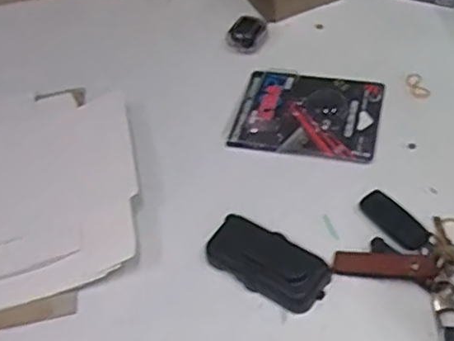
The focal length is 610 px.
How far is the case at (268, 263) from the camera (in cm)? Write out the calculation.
Edges: (214, 232), (322, 297)
Actual size ~ 10.7 cm
Size in pixels = sqrt((322 - 214)**2 + (297 - 232)**2) = 126 px
Distance from the camera = focal length * actual size / size in pixels = 610 * 10.7 / 126 = 51.8 cm
